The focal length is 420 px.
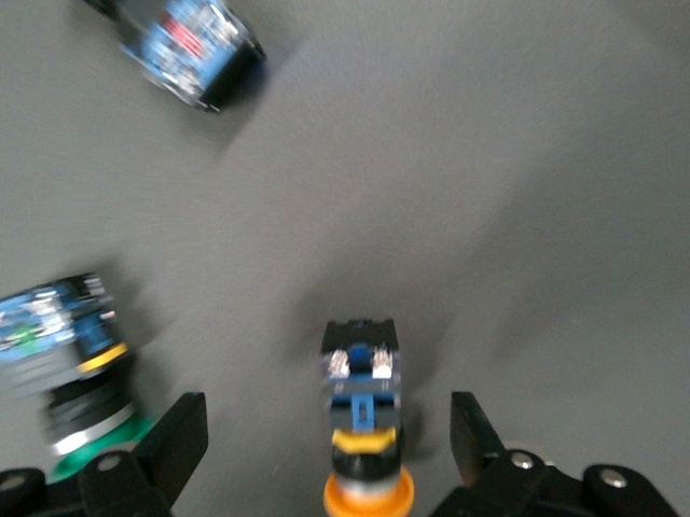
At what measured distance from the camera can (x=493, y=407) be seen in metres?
0.195

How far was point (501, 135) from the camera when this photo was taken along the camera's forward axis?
0.171 m

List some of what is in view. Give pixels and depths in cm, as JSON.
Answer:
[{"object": "orange button", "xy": [369, 501], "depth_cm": 15.7}]

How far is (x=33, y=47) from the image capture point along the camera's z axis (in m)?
0.164

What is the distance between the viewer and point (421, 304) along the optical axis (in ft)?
0.606

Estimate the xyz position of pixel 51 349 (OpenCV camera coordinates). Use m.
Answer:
(-0.113, 0.034, 0.157)

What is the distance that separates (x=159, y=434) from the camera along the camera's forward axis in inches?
4.73

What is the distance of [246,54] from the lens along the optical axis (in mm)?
147

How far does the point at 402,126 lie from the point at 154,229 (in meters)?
0.113

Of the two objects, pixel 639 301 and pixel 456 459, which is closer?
pixel 456 459

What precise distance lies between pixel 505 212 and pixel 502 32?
0.233 feet

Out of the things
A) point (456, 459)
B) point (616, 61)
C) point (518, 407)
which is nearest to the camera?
point (456, 459)

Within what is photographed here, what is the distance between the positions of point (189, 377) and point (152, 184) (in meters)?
0.088

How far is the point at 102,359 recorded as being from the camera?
0.164 meters

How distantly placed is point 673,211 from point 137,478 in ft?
0.714

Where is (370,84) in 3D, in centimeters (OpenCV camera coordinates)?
(0.9, -7.0, 16.7)

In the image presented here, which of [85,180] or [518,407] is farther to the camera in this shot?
[518,407]

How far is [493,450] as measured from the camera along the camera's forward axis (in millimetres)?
113
